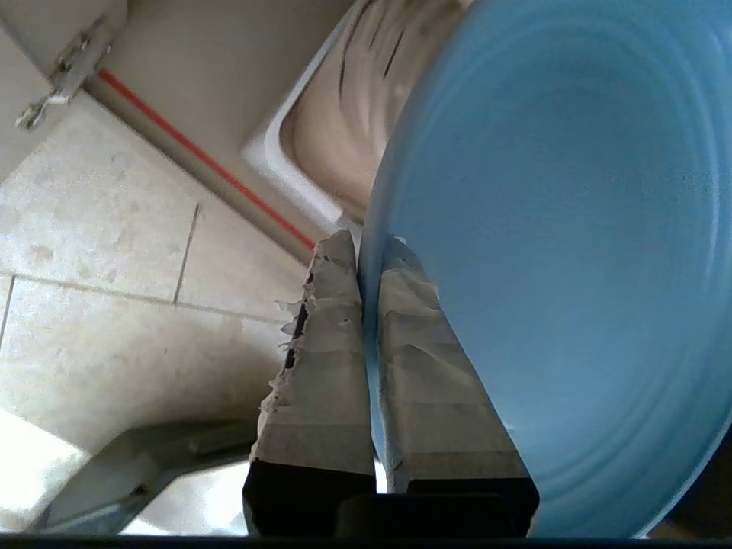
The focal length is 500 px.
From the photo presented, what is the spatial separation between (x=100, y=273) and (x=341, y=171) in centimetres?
37.3

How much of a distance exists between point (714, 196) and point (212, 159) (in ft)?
1.52

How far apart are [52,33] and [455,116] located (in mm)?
283

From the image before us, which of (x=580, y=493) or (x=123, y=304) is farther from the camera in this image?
(x=123, y=304)

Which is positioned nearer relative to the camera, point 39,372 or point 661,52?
point 661,52

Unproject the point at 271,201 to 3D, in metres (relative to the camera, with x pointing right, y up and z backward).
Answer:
(-0.109, 0.083, -0.563)

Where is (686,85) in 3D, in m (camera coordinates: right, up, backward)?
(0.114, 0.068, -0.188)

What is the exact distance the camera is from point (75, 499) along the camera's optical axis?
480mm

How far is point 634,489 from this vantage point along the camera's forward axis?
0.20 m

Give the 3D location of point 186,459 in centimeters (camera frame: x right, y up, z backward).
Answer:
(-16.7, -17.2, -44.3)

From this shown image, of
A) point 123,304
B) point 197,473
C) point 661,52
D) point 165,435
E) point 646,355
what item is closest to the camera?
point 661,52

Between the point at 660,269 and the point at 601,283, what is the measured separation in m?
0.03

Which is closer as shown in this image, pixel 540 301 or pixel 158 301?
pixel 540 301

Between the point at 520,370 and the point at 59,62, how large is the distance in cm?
38.3

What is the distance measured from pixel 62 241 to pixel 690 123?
1.920 ft

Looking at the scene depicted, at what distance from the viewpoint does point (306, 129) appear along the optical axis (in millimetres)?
365

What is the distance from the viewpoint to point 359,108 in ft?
0.94

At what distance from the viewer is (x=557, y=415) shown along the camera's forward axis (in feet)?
0.65

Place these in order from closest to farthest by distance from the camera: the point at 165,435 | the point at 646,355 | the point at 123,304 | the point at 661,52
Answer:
the point at 661,52 → the point at 646,355 → the point at 165,435 → the point at 123,304

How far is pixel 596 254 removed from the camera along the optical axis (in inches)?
7.76

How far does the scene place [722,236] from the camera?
0.682 ft

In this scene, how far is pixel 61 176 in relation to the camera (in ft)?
1.74

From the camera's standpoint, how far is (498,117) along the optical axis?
0.544 feet
